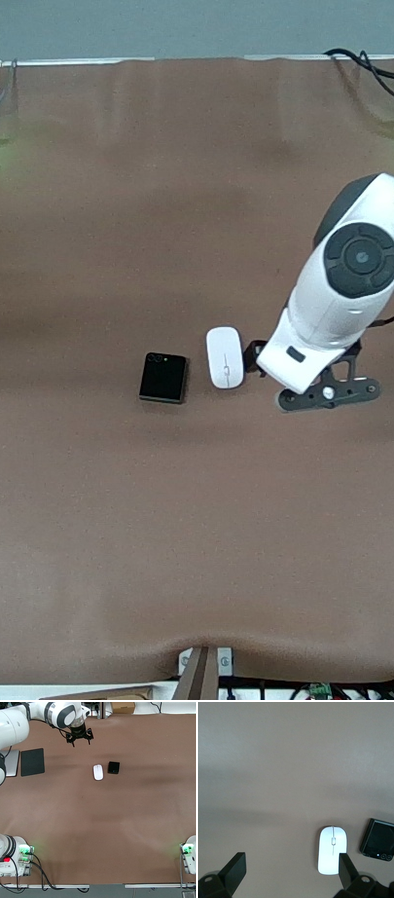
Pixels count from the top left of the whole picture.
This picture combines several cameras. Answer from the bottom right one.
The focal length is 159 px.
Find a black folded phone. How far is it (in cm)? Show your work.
Location: (382, 840)
Opposite edges: (374, 858), (388, 822)
Size in pixels = √((388 - 374)² + (858 - 822)²) = 39 px
True size ≈ 8.5 cm
Distance from the camera = focal length × true size / size in pixels = 159 × 8.5 / 39 = 34.7 cm
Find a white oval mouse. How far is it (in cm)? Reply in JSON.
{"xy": [332, 850], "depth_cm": 32.5}
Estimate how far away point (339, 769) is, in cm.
31.7
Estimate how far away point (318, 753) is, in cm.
30.9
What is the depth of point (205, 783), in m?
0.31
